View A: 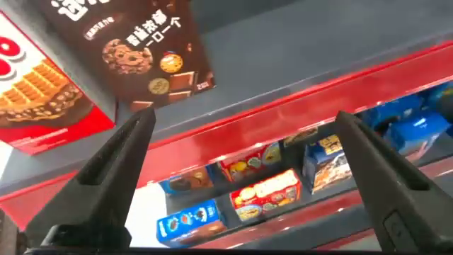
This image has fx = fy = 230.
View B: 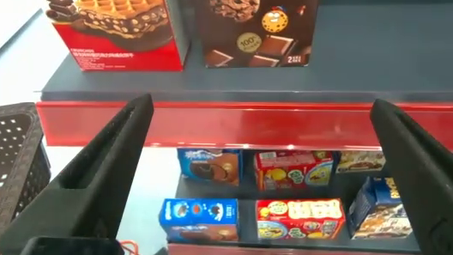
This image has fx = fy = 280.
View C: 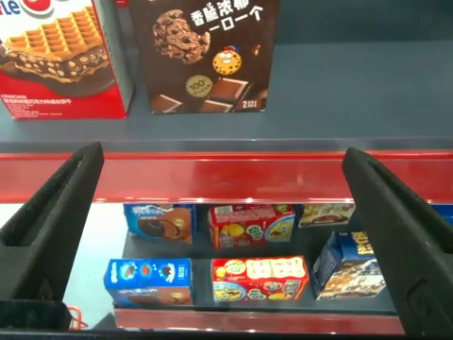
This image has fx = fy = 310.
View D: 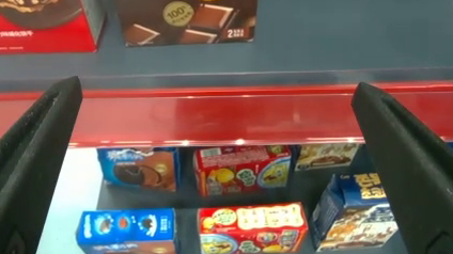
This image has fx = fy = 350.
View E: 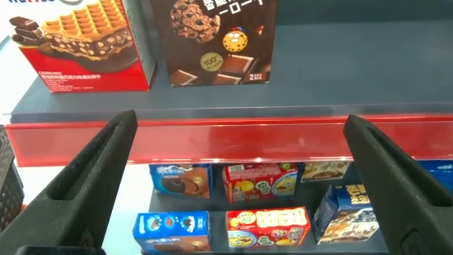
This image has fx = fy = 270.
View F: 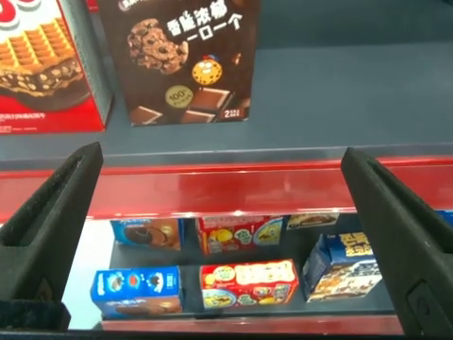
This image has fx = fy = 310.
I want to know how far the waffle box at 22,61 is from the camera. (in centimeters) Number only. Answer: 16.4
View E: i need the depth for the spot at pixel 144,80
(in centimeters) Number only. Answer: 21.7
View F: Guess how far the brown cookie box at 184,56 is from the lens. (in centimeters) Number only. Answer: 18.2
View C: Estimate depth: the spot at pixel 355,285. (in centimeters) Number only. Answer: 46.9
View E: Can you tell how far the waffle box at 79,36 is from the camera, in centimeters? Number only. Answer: 18.6
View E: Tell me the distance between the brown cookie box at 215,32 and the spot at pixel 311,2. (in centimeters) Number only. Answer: 18.6
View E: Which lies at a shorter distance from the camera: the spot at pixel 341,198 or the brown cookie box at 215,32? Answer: brown cookie box at 215,32
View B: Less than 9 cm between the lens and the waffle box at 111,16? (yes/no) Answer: No.
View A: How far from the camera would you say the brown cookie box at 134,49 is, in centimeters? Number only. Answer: 17.3
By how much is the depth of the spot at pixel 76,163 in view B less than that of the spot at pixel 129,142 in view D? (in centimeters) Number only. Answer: 12.8
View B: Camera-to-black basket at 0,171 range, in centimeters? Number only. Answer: 34.0
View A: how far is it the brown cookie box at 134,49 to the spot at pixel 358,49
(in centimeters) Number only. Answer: 19.8
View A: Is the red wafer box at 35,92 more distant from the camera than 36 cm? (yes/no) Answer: No.
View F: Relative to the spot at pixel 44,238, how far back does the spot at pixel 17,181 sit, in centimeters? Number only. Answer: 10.8
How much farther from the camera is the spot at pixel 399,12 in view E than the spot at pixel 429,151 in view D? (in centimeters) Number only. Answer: 21.1
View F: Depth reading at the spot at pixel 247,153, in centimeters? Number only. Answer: 20.4
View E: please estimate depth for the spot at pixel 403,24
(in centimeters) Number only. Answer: 29.3
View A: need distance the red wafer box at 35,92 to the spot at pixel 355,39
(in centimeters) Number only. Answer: 27.8
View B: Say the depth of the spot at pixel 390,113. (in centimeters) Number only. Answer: 10.7
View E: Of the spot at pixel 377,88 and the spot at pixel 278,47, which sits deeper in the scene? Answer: spot at pixel 278,47
